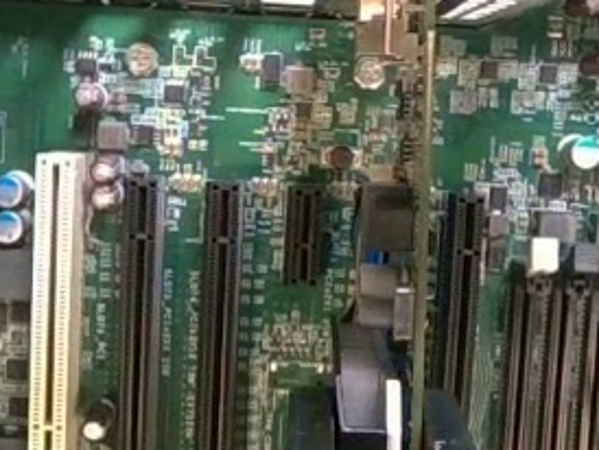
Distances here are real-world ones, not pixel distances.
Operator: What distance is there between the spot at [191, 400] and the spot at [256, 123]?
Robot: 74mm
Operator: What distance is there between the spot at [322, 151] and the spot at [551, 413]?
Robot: 93mm
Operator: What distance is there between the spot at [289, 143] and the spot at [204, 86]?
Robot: 26mm
